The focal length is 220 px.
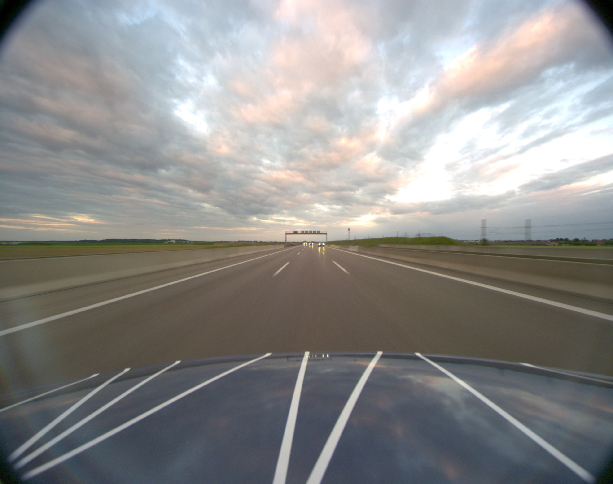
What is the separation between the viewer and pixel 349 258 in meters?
19.3

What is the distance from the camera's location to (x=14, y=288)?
6697 mm

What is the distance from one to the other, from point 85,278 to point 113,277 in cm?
122

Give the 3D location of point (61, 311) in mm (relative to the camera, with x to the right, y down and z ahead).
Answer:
(-6477, 1767, 5663)

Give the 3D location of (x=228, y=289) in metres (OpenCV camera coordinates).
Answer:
(-2.91, 1.66, 7.93)

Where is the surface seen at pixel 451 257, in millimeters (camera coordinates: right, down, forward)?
(6839, 644, 10241)

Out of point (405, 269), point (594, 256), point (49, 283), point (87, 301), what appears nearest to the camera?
point (87, 301)

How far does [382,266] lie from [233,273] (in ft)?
28.8

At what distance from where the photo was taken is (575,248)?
20220 millimetres

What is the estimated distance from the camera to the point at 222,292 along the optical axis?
7377mm

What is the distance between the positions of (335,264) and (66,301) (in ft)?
41.9

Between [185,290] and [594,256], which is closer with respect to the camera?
[185,290]

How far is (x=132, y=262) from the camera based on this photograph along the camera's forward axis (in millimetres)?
11143

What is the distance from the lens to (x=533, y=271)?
6.45m

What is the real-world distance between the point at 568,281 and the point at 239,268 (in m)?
14.2

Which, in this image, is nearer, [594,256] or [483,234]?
[594,256]

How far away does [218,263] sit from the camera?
18.6m

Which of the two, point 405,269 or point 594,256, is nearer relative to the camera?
point 405,269

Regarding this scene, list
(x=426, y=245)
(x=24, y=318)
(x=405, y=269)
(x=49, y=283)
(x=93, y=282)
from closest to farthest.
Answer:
(x=24, y=318) < (x=49, y=283) < (x=93, y=282) < (x=405, y=269) < (x=426, y=245)

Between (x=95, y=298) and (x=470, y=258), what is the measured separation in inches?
551

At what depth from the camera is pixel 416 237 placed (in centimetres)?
6447

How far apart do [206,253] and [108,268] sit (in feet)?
30.2

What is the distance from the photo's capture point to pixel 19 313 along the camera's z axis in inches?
223
